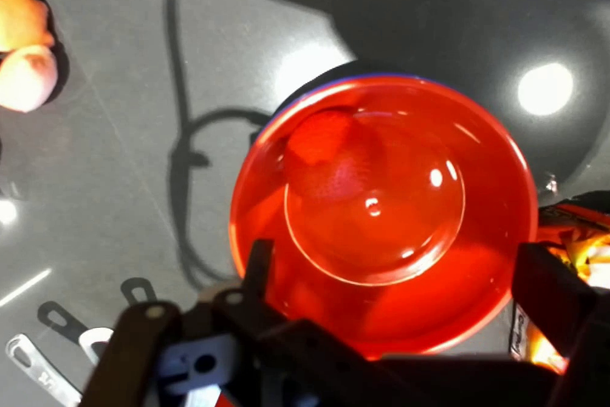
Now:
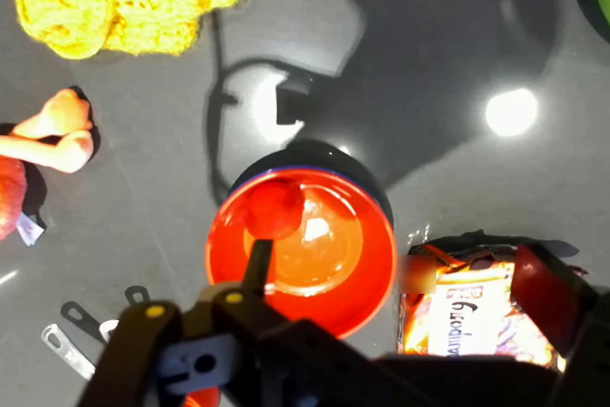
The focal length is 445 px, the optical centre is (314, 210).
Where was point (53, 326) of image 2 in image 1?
[20, 337]
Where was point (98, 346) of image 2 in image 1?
[90, 360]
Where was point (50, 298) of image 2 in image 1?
[21, 298]
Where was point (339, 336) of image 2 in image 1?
[438, 346]
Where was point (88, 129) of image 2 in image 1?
[47, 44]
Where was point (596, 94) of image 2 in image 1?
out of view
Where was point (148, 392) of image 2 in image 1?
on the gripper
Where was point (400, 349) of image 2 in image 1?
[518, 360]
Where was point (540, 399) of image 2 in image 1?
on the gripper
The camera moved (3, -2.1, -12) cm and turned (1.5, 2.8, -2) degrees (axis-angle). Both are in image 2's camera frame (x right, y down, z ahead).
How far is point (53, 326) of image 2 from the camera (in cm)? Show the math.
Same point in image 1: (20, 337)
Lens distortion: small
Without the rotation = (20, 337) rotated by (-1.5, -2.8, 2) degrees = (-19, 343)
Parallax in x = -19 - 53 = -72 px
Pixels from centre = -19 - 314 = -333 px
Depth = (focal length × move right - pixels from centre × move ahead) / parallax = (445 × 3 - (-333) × (-12)) / (-72) = (1335 - 3996) / (-72) = -2661 / (-72) = 37.0 cm
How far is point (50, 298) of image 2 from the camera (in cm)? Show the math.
Same point in image 1: (21, 298)
Lens distortion: small
Without the rotation = (21, 298) rotated by (-1.5, -2.8, 2) degrees = (-16, 302)
Parallax in x = -16 - 50 = -66 px
Pixels from centre = -16 - 314 = -330 px
Depth = (focal length × move right - pixels from centre × move ahead) / parallax = (445 × 3 - (-330) × (-12)) / (-66) = (1335 - 3960) / (-66) = -2625 / (-66) = 39.8 cm
